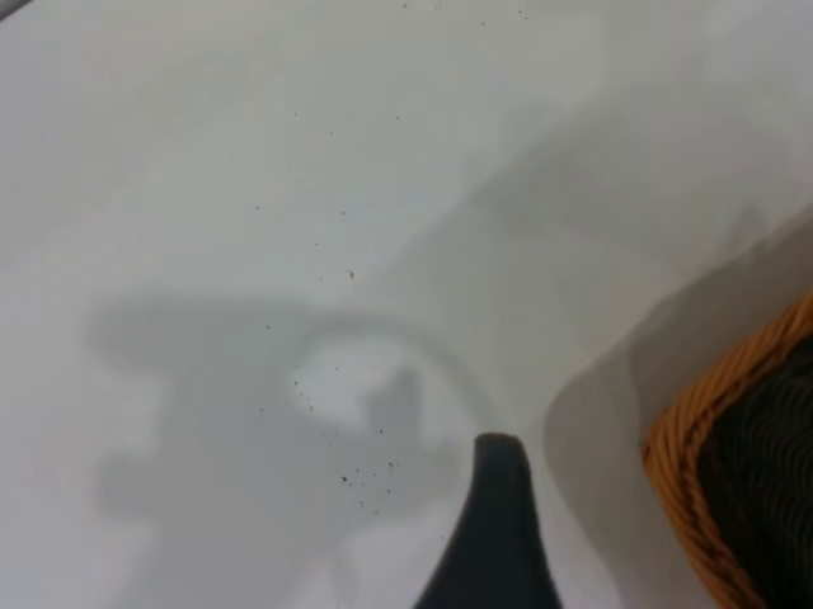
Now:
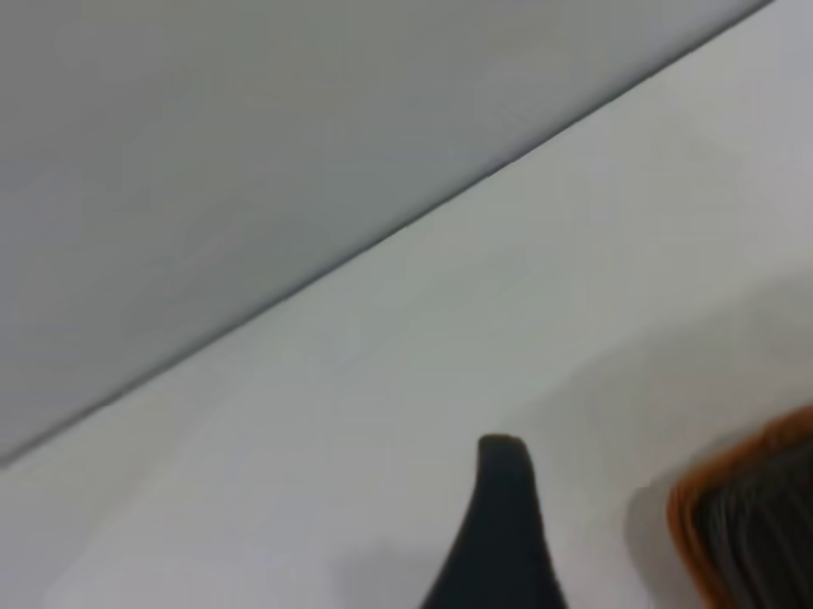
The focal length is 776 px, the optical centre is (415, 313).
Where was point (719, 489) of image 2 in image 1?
[719, 407]
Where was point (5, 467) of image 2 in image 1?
out of view
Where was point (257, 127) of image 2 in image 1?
out of view
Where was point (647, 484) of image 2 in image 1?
[552, 370]
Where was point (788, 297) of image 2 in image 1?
[735, 69]
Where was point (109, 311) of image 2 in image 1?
out of view
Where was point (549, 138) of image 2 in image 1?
out of view
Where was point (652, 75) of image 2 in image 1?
out of view
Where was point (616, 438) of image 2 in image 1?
[506, 306]
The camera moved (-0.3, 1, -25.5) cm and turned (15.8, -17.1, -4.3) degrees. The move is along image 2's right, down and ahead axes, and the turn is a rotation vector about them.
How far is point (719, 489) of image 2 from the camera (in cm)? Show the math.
Match in image 1: (719, 407)
Lens distortion: small
Corrected for the turn = (719, 407) rotated by (-15.8, 17.1, 4.3) degrees = (1060, 724)
Disparity in x = 1060 - 719 = 341 px
Pixels from centre = 1060 - 415 = 645 px
Depth = (focal length * move right - pixels from centre * move ahead) / disparity = (776 * (-0.3) - 645 * (-25.5)) / 341 = (-232.8 - (-16447.5)) / 341 = 16214.7 / 341 = 47.6 cm
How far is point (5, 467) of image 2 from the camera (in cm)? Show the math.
Match in image 1: out of view, so can't triangulate
Depth ~ 63.5 cm
